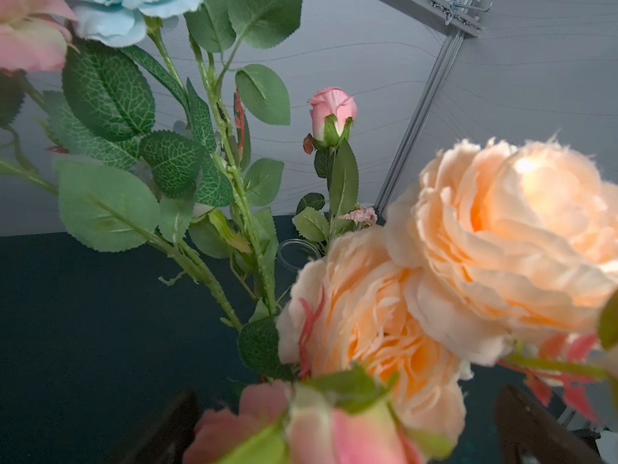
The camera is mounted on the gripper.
<question>Left or right: where is the coral bloom at pixel <518, 239> relative to the jaws?</question>
<answer>right</answer>
<question>In the gripper's camera frame: up or down to point at the coral bloom at pixel <518, 239>?</question>
<answer>Up, toward the coral bloom at pixel <518, 239>.</answer>
<question>How far ahead of the fingertips is the coral bloom at pixel <518, 239>, measured along the gripper's pointing direction, in mm?</question>
<answer>Roughly 18 mm ahead of the tips.</answer>
